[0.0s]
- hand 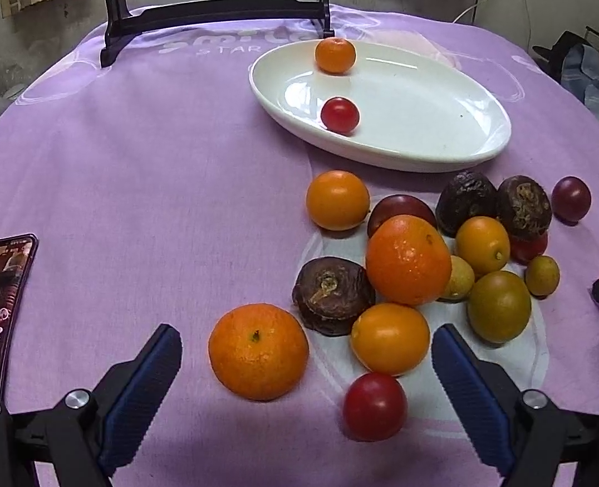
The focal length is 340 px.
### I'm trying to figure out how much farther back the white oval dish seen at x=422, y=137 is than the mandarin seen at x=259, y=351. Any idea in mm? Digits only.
150

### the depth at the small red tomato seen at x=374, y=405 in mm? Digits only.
127

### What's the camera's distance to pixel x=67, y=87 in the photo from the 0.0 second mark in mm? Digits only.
344

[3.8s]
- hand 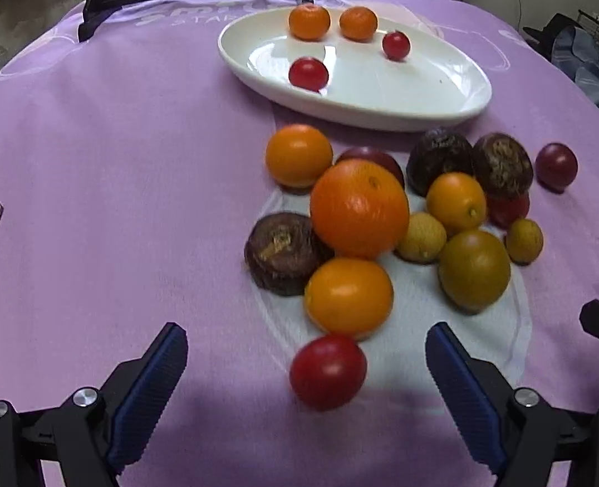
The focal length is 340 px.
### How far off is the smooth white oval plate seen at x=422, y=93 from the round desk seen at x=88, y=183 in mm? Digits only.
287

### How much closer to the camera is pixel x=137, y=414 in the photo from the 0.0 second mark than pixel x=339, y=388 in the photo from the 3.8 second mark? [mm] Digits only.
41

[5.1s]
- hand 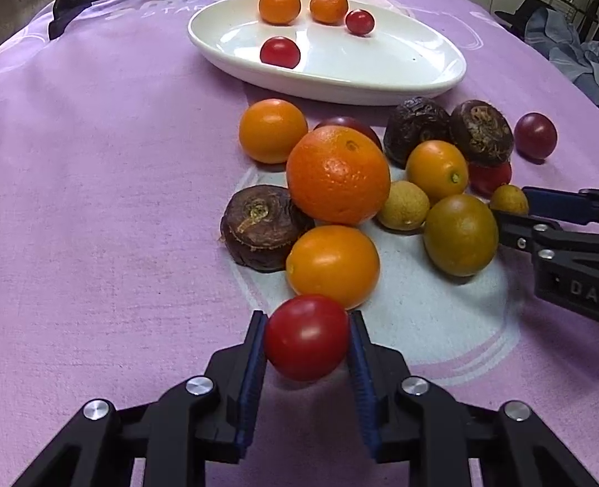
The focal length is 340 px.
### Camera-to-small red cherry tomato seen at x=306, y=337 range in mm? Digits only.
104

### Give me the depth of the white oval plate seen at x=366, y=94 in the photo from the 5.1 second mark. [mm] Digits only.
202

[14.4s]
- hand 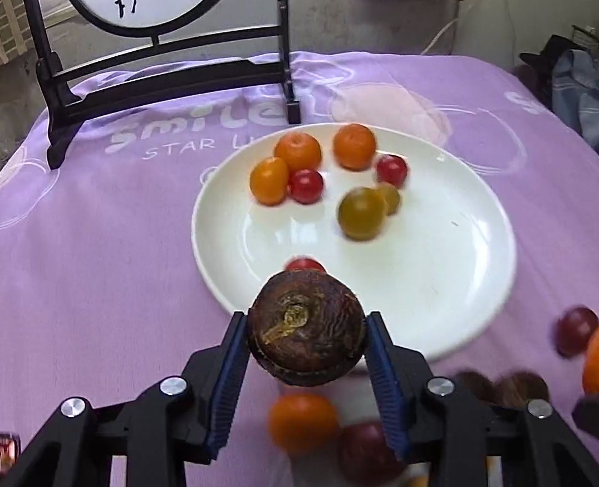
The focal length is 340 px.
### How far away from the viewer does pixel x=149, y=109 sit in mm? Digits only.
439

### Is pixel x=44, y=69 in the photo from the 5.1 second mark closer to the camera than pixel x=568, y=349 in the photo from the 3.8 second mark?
No.

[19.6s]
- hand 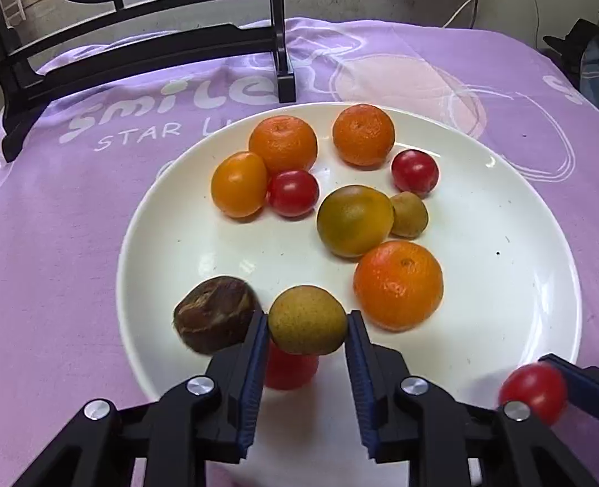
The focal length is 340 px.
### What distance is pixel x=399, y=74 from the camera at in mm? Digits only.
325

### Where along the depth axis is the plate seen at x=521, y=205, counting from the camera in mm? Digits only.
195

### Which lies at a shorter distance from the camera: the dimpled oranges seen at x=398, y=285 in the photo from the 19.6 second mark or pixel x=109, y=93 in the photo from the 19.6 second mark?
dimpled oranges seen at x=398, y=285 in the photo from the 19.6 second mark

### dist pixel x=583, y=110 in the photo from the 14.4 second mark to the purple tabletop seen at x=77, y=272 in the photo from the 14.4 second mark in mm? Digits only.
1217

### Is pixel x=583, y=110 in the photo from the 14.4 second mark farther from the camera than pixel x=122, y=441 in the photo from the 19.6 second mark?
Yes.

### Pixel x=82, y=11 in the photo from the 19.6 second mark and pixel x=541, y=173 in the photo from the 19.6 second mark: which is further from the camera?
pixel x=82, y=11 in the photo from the 19.6 second mark

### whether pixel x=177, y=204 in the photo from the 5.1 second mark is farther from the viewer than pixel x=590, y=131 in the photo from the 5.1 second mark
No.

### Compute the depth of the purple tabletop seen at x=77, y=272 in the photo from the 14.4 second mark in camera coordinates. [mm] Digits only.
259

